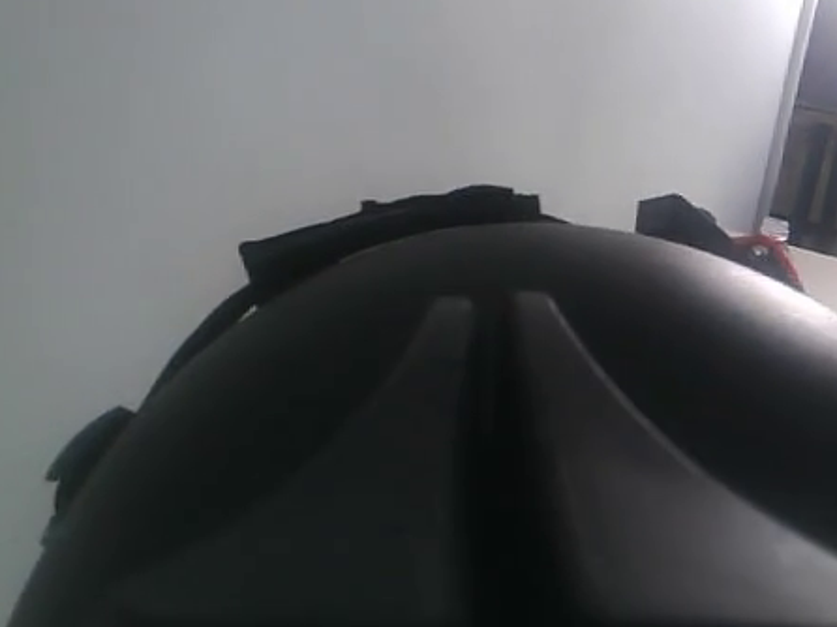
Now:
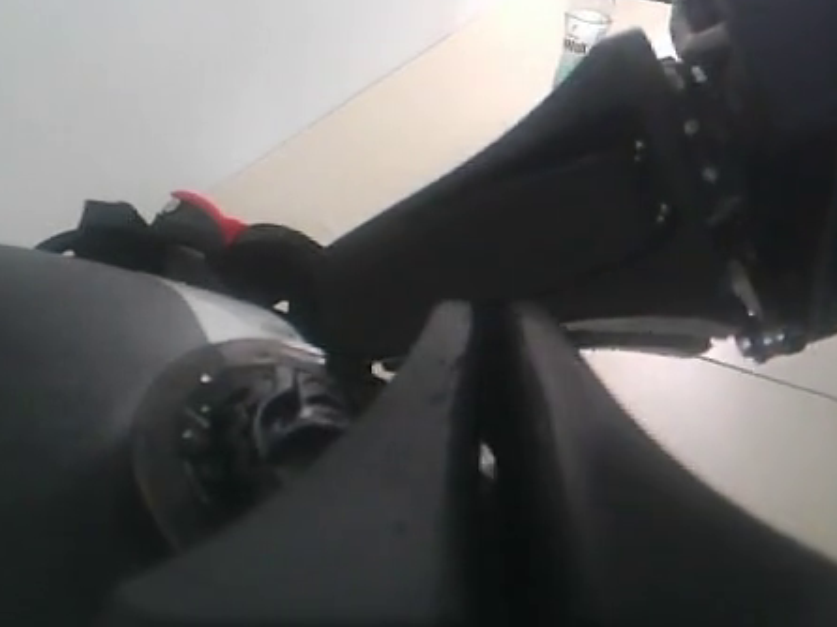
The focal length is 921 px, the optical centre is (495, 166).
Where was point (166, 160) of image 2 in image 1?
hidden
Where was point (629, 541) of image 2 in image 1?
on the gripper
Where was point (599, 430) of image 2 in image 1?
on the gripper
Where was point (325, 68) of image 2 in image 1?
hidden
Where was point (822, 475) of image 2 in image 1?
out of view
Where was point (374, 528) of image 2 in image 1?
on the gripper
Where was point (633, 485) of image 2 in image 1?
on the gripper
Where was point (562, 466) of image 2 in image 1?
on the gripper
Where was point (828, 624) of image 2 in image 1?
on the gripper
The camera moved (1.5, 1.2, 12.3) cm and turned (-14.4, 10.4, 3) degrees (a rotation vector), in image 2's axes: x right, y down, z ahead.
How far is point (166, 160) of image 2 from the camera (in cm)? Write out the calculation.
In image 1: hidden, so can't triangulate
Depth ≈ 58.1 cm
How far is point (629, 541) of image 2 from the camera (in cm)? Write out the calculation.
In image 1: it moves with the camera, so can't triangulate
Depth ≈ 6.4 cm
